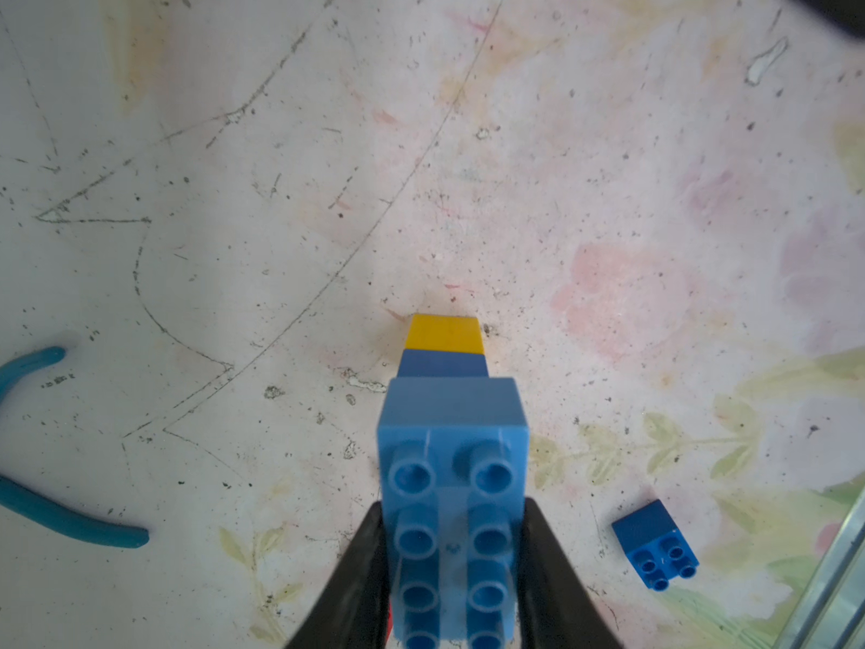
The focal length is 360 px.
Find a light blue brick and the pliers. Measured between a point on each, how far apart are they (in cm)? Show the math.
Light blue brick: pixel (451, 426), depth: about 7.4 cm
Pliers: pixel (101, 532), depth: about 20.8 cm
Offset in the image plane: about 22.2 cm
Depth offset = 20.8 - 7.4 = 13.4 cm
Distance = sqrt(offset in the image plane^2 + depth offset^2) = sqrt(22.2^2 + 13.4^2) = 25.9 cm
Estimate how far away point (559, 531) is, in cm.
22.0
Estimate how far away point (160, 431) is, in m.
0.20
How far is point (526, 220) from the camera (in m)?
0.16
